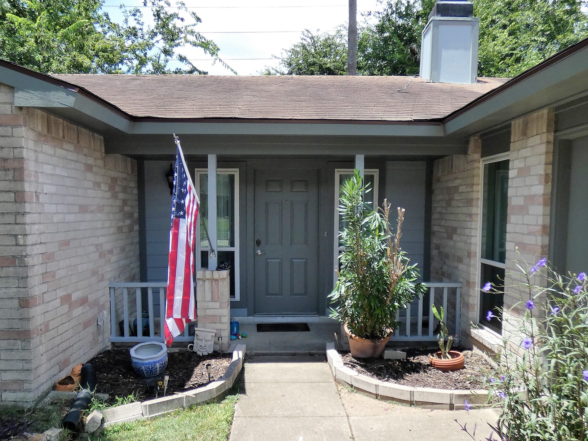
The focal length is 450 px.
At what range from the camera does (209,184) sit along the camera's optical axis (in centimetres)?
542

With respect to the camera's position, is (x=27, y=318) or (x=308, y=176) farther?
(x=308, y=176)

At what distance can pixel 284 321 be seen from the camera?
6.76m

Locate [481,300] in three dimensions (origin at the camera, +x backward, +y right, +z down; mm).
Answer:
(-5413, 2254, 968)

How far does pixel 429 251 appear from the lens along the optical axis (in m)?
7.06

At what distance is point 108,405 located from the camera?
3.86m

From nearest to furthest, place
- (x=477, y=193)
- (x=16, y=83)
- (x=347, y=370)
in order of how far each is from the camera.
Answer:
(x=16, y=83) → (x=347, y=370) → (x=477, y=193)

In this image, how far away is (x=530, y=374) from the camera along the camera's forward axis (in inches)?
99.6

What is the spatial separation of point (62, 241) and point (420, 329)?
13.8ft

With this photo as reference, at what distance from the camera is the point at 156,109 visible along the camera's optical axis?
19.8 ft

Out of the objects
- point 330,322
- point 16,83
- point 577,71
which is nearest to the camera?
point 577,71

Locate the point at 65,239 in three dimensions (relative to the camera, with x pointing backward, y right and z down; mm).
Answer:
(-4595, -2325, 208)

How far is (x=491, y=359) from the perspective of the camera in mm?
4667

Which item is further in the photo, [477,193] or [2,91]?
[477,193]

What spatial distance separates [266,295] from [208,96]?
123 inches

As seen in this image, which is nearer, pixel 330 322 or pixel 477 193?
pixel 477 193

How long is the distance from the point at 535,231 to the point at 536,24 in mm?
18463

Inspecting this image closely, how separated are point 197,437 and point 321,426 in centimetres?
103

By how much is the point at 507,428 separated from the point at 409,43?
19.9m

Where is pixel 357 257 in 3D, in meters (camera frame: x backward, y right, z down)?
(-4.87, 0.68, 0.41)

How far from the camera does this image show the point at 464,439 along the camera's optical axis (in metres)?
3.46

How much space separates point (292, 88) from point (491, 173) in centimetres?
363

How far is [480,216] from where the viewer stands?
551cm
